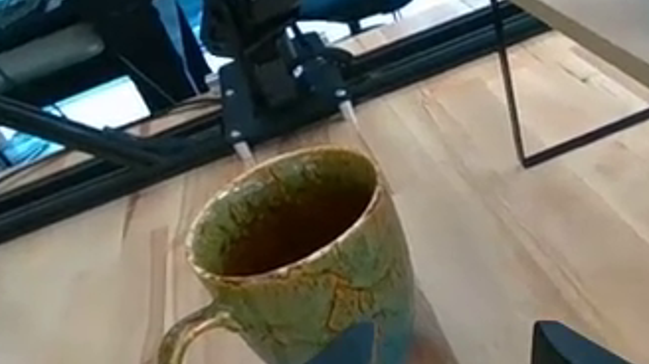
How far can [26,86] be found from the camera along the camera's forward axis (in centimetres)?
94.9

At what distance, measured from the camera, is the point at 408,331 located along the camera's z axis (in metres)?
0.339

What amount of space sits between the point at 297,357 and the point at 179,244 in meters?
0.271

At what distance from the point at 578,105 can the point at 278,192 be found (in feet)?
0.969

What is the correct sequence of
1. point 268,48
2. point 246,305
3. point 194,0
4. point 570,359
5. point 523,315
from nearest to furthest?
1. point 570,359
2. point 246,305
3. point 523,315
4. point 268,48
5. point 194,0

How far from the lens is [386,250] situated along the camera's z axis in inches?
11.85

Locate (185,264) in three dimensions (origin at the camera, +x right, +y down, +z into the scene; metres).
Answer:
(-0.110, 0.067, 0.527)

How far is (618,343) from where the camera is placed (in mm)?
319

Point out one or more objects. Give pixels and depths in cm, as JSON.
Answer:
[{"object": "tan mug", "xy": [301, 277], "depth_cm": 27.9}]

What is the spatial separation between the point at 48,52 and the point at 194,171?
45.8 cm

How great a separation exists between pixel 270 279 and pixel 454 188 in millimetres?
244

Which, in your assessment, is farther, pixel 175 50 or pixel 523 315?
pixel 175 50

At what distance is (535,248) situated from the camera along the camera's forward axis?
40.1 cm

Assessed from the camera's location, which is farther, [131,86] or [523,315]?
[131,86]

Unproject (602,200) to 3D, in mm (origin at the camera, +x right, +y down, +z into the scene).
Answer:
(189, 12, 416)

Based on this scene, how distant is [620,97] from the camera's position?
510 millimetres

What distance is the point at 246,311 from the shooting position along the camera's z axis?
29.3 centimetres

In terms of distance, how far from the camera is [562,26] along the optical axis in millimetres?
327
